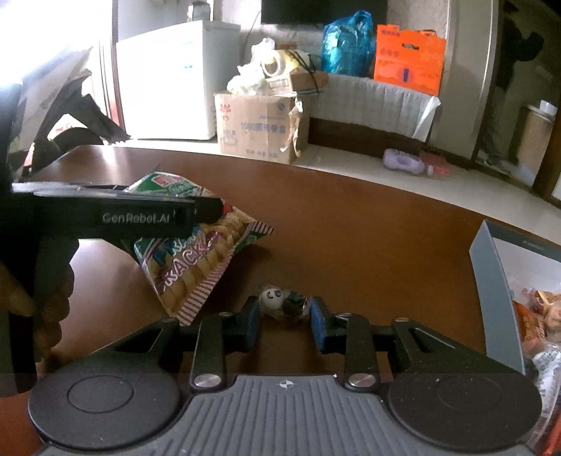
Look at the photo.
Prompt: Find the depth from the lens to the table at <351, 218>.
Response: 26.9 cm.

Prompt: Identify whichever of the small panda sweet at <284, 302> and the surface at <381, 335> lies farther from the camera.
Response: The small panda sweet at <284, 302>.

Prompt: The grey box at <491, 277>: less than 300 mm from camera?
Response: Yes.

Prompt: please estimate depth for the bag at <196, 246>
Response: 17.3 cm.

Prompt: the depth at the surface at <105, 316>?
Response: 16.2 cm.

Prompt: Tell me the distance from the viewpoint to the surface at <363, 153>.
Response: 159.1 cm.

